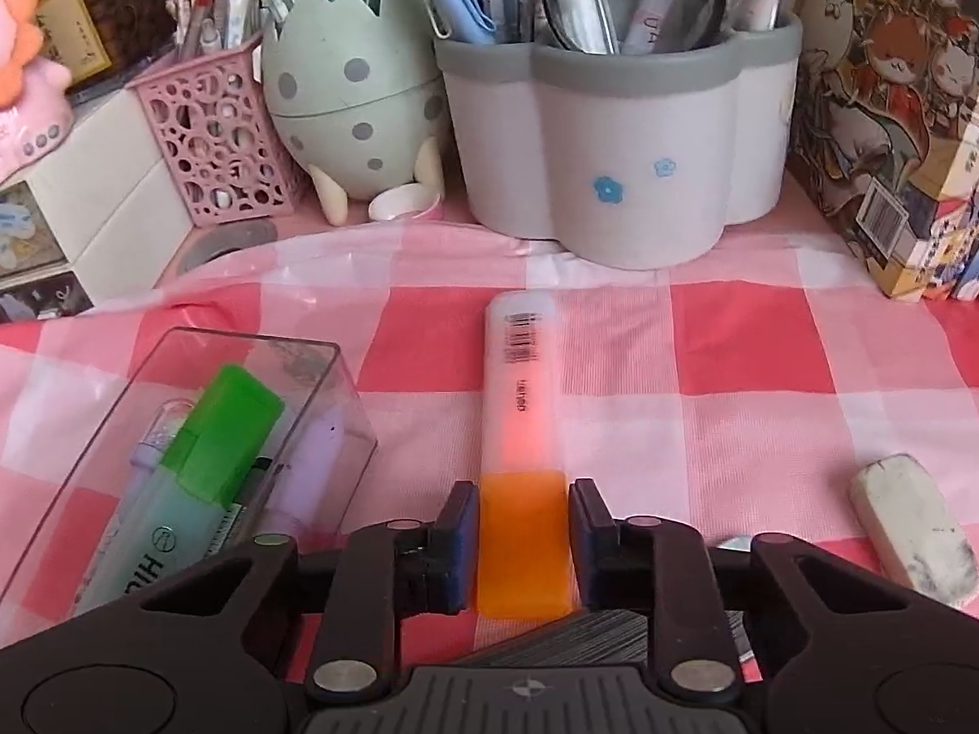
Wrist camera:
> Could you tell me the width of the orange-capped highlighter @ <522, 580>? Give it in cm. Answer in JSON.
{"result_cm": 2.0}
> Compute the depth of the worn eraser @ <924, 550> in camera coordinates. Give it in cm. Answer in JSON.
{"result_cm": 13.2}
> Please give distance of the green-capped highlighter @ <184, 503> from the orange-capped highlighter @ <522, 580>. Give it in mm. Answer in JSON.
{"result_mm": 90}
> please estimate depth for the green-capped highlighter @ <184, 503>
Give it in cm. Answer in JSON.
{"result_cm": 13.8}
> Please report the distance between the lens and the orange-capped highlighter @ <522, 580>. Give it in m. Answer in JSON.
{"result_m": 0.128}
